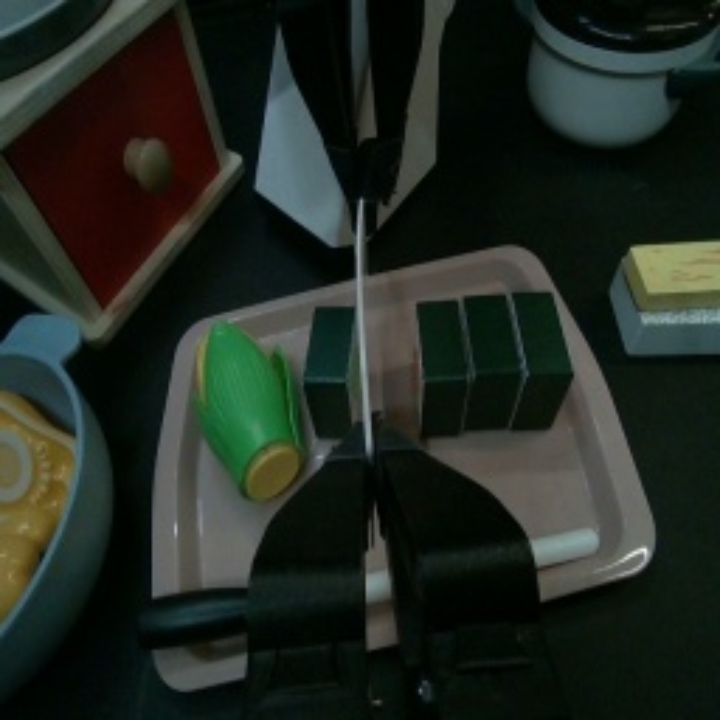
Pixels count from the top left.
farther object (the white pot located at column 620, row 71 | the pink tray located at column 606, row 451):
the white pot
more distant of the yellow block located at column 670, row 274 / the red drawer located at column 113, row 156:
the red drawer
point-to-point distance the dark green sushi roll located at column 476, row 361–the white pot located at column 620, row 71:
19.9 cm
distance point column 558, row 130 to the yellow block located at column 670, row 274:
14.0 cm
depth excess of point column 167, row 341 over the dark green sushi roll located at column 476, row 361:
7.9 cm
